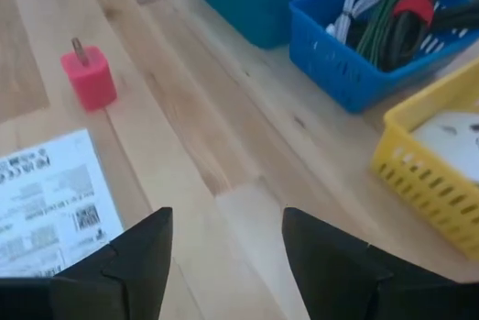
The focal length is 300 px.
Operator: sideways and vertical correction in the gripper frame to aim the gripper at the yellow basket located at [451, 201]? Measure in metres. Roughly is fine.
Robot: Right 0.15 metres, down 0.03 metres.
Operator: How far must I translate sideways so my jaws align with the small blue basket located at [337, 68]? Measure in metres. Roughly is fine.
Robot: Right 0.10 metres.
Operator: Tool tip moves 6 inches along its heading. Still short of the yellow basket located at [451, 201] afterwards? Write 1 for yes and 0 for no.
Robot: 0
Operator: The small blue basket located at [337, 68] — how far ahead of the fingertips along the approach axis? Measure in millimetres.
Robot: 163 millimetres.
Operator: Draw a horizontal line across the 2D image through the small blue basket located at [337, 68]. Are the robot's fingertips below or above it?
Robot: Below.
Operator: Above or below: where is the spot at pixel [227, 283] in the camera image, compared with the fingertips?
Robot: Below.
